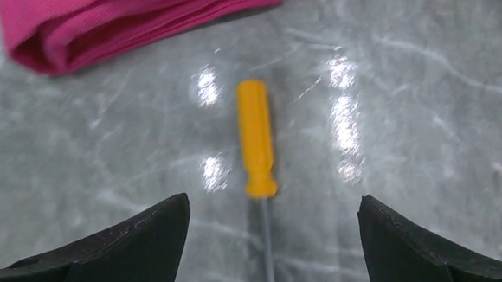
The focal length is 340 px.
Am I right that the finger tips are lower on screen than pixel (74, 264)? No.
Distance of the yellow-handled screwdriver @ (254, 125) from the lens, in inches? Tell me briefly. The camera is 7.7 inches from the yellow-handled screwdriver.
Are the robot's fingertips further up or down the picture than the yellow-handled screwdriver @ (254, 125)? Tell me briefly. The robot's fingertips are further down in the picture.
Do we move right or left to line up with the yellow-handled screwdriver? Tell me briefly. Going by the photo, left.
